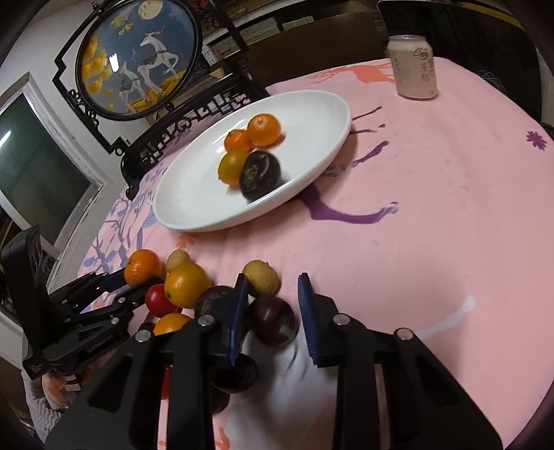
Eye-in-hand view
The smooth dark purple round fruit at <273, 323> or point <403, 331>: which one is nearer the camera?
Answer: Point <403, 331> is the nearer one.
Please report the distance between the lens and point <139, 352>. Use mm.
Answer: It's roughly 56 millimeters from the lens.
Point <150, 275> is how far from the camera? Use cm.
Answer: Depth: 17.3 centimeters.
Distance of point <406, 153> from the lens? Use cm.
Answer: It's 15.5 centimeters away.
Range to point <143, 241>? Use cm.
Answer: Estimated at 25.6 centimeters.
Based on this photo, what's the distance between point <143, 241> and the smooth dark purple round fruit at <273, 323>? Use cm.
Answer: Estimated: 23.9 centimeters.
